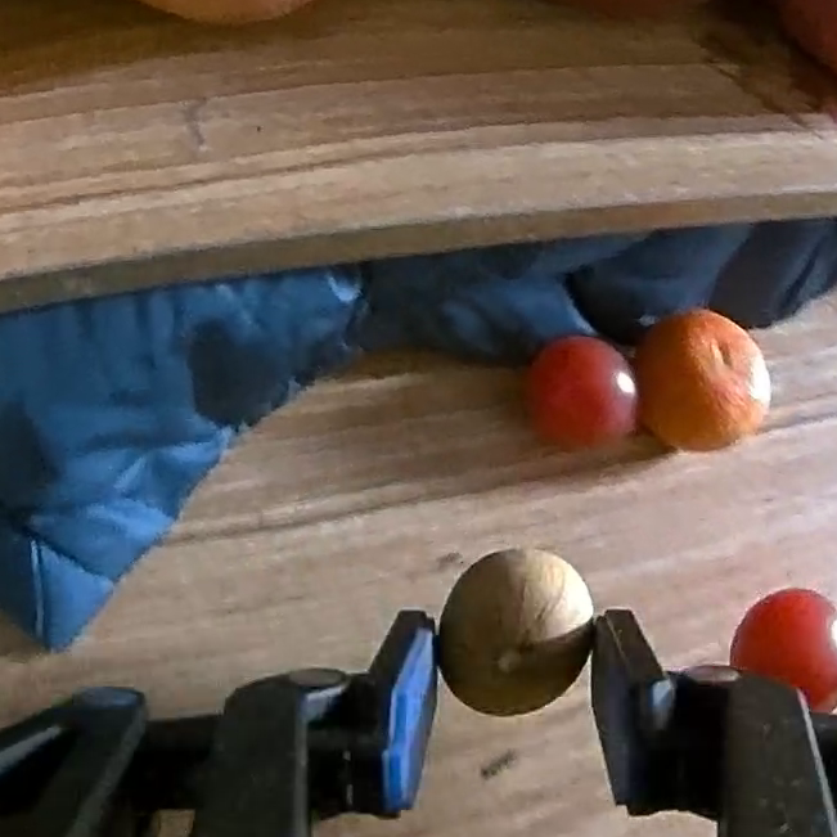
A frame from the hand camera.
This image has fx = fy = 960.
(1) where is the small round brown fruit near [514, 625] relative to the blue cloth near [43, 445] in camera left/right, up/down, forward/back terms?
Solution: right: 0.083m, then down: 0.026m, then back: 0.010m
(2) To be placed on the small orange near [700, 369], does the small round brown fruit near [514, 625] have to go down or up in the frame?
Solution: up
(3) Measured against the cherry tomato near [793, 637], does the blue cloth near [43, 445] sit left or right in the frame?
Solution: left
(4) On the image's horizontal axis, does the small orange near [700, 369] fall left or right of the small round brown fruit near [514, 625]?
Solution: right
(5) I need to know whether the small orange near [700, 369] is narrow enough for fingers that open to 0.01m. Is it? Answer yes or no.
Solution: no
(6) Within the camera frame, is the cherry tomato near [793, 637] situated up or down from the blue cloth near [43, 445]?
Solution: down
